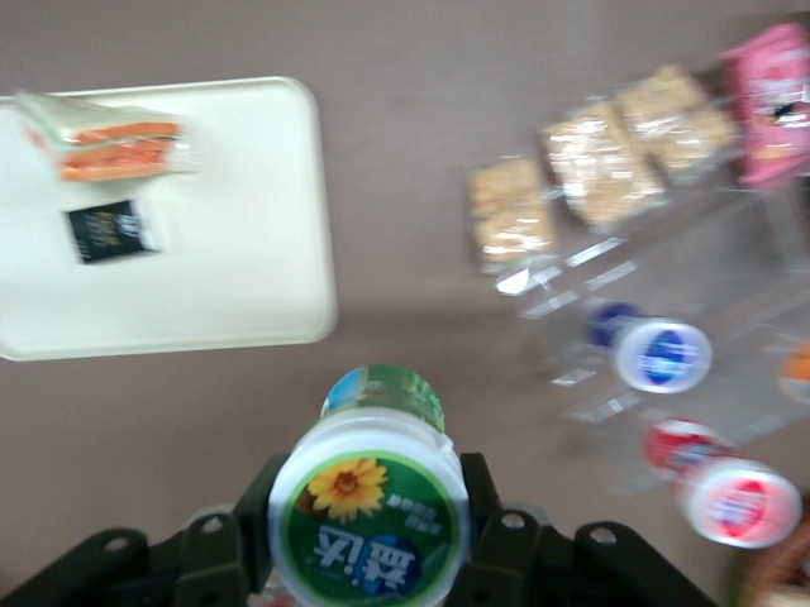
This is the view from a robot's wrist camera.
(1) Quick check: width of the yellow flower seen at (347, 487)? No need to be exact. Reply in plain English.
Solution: The yellow flower seen at (347, 487) is approximately 18mm in width.
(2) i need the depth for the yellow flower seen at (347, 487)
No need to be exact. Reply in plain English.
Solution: Along the camera's viewing axis, the yellow flower seen at (347, 487) is 119mm out.
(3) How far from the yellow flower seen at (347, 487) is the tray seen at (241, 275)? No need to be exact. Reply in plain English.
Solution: Taking depth into account, the tray seen at (241, 275) and the yellow flower seen at (347, 487) are 434mm apart.
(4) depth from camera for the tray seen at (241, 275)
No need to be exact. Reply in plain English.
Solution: The camera is separated from the tray seen at (241, 275) by 514mm.
